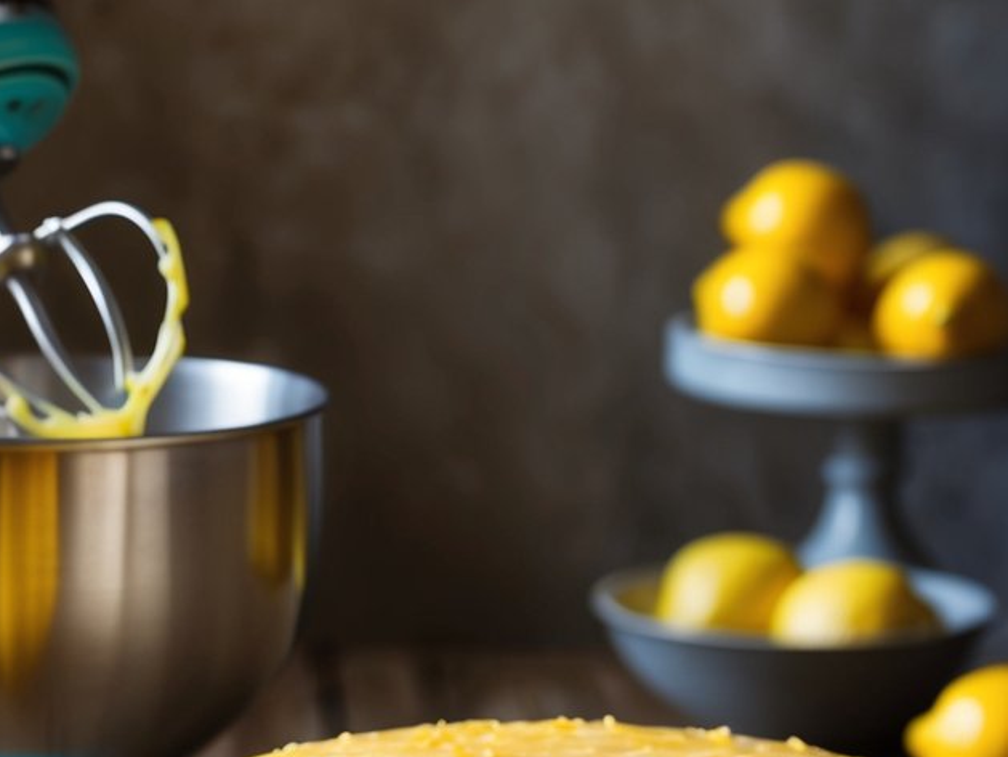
Between the stainless steel mixing bowl at (47, 570) and the bowl of lemon at (792, 639), which is at greater depth?
I think the bowl of lemon.

Measure longest side of the bowl of lemon at (792, 639). Give it in meters.
0.17 meters or so.

